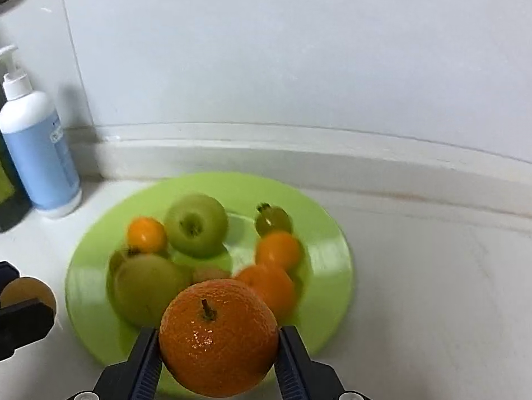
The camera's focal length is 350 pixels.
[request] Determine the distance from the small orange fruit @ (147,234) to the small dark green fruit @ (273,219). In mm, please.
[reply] Somewhere around 101 mm.
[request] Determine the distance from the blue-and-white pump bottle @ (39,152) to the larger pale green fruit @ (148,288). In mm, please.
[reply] Somewhere around 189 mm.
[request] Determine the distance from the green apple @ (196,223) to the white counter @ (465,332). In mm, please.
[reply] Somewhere around 227 mm.
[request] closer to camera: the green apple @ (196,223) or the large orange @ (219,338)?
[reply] The large orange, I think.
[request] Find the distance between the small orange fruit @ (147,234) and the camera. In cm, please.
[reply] Roughly 26.9 cm.
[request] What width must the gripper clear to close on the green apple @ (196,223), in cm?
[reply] It's about 4.9 cm across.
